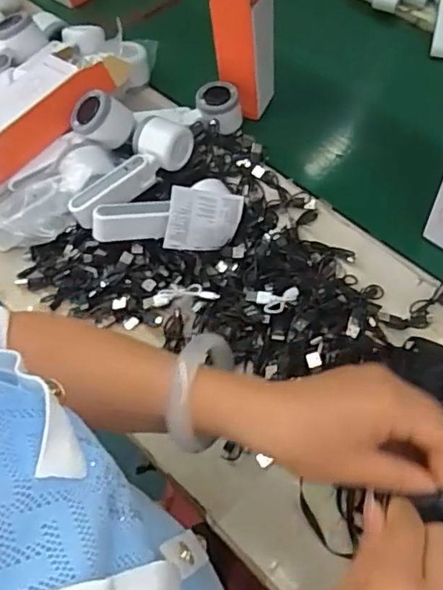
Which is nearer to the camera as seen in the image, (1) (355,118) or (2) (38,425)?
(2) (38,425)

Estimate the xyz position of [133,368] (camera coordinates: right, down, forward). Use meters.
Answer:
(-0.054, 0.045, 0.384)

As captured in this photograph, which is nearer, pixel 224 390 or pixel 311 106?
pixel 224 390

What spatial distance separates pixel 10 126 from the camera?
687mm

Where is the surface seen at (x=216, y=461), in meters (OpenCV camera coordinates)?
(-0.002, 0.153, 0.570)

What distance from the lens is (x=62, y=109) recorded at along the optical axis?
0.69 meters

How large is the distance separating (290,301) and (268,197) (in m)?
0.15

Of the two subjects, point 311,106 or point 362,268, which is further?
point 311,106

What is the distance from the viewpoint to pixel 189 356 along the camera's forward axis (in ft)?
1.26

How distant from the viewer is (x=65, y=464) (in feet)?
0.98

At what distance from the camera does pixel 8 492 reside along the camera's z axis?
0.27 meters

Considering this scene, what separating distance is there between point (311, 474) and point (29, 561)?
0.495 ft

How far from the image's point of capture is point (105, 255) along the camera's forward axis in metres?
0.67

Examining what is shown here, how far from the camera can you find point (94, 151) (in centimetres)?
67.9

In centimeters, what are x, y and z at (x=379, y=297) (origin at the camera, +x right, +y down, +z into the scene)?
(17.6, 0.2, 62.5)

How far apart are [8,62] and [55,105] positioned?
0.14 meters

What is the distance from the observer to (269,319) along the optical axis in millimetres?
602

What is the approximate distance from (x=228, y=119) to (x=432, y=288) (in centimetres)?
33.9

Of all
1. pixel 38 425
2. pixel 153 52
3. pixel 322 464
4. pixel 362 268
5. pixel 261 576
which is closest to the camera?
pixel 38 425

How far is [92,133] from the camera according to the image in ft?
2.23

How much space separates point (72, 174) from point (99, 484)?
1.408ft

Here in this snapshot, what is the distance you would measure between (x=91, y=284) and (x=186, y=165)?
185 millimetres

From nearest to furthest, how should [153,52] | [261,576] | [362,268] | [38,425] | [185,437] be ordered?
[38,425]
[185,437]
[261,576]
[362,268]
[153,52]
